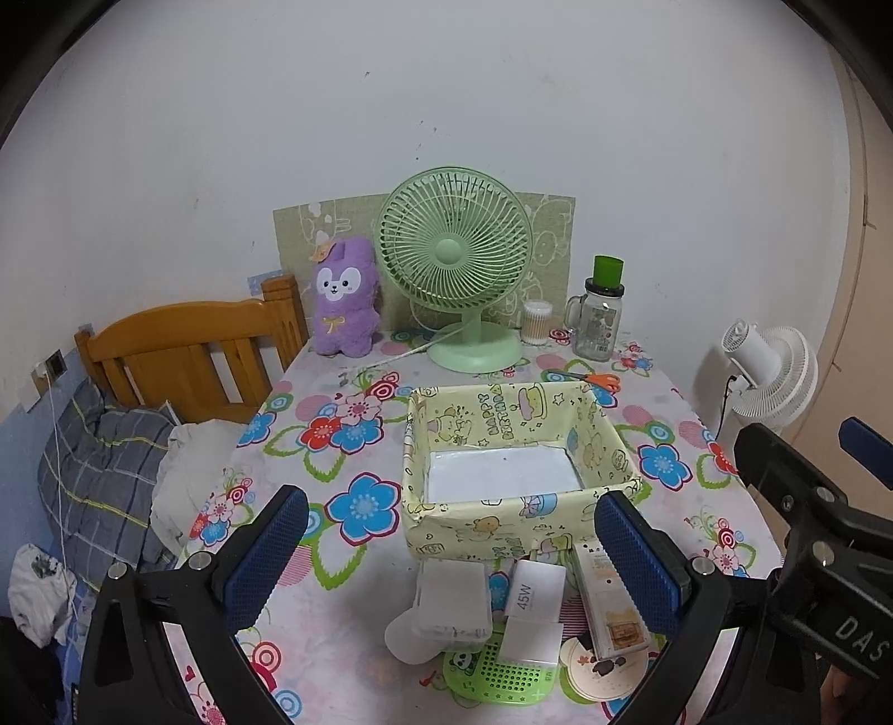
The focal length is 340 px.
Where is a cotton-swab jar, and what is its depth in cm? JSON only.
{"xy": [536, 322], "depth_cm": 62.4}
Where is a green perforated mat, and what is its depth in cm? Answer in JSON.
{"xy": [503, 675], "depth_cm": 19.7}
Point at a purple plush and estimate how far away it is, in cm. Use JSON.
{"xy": [344, 295], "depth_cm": 57.7}
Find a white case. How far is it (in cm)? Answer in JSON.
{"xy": [452, 605], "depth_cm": 21.9}
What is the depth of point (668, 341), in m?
0.725
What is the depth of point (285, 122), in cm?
45.3
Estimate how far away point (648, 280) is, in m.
0.643
